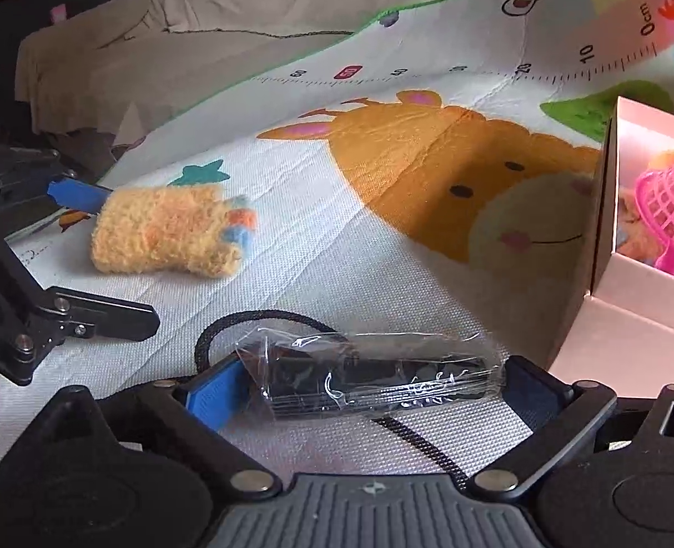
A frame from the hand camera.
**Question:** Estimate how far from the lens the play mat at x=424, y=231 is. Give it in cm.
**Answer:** 22.2

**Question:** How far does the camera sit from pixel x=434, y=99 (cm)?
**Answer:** 35.9

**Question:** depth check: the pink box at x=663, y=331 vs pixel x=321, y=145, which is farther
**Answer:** pixel x=321, y=145

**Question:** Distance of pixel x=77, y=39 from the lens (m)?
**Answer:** 1.349

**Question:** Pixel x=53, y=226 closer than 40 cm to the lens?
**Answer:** Yes

